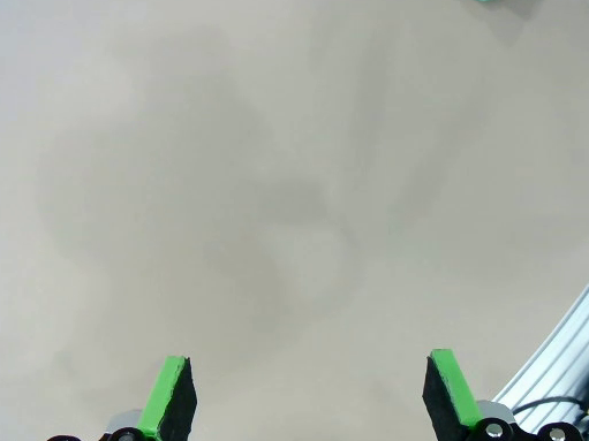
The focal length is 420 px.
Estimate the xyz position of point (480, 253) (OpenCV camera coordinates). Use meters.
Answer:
(0.143, 0.024, 0.300)

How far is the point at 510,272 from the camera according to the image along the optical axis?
301 mm

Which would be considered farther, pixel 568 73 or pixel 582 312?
pixel 582 312

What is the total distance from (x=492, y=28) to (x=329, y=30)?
13.6 cm

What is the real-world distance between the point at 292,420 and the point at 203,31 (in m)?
0.31

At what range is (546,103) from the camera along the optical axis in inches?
11.58

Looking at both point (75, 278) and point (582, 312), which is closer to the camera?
point (75, 278)

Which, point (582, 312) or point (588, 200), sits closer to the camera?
point (588, 200)

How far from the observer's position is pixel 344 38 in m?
0.29

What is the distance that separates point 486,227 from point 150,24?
305 millimetres

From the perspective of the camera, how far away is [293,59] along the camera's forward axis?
293mm

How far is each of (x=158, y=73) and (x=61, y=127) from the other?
0.09m

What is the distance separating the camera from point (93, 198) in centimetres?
29.8

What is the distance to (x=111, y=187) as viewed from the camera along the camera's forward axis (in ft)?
0.98

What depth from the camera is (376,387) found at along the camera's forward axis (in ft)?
1.00

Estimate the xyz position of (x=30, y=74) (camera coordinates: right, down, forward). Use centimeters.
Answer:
(-22.5, -12.8, 29.3)

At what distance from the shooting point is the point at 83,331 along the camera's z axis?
30.3 centimetres

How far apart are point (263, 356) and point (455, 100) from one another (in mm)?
244

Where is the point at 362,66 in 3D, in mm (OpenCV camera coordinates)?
(49, -115, 293)

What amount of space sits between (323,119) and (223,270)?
5.16 inches

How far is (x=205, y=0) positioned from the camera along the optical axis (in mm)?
290
